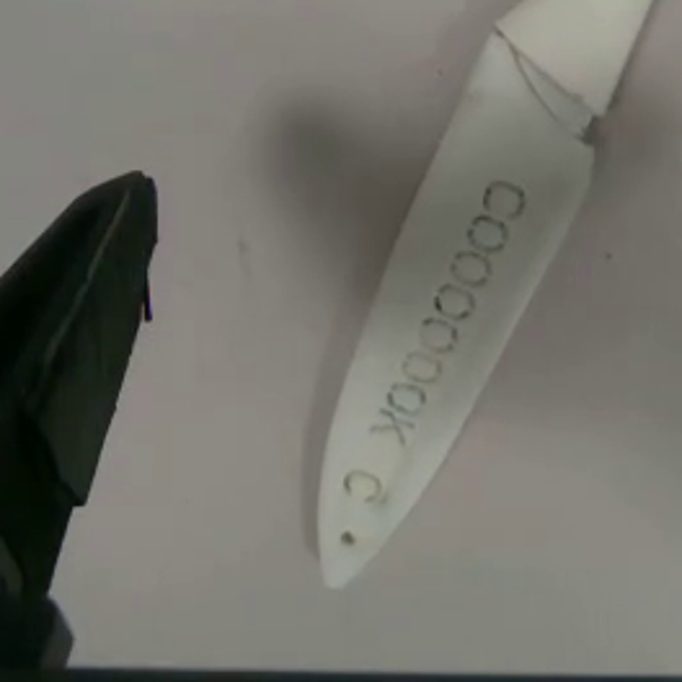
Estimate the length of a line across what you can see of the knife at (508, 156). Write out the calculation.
Real span: about 2.8 cm
Edge pixels: (448, 130), (585, 191)
Span in the image = sqrt((585 - 448)^2 + (191 - 130)^2) = 150 px
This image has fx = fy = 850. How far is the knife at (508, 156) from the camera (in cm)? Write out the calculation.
Depth = focal length * real span / span in the image = 850 * 2.8 / 150 = 15.9 cm
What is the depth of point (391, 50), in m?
0.163
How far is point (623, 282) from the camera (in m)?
0.168
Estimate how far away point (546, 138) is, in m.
0.156
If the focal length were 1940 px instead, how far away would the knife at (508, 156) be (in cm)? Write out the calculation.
Depth = focal length * real span / span in the image = 1940 * 2.8 / 150 = 36.2 cm
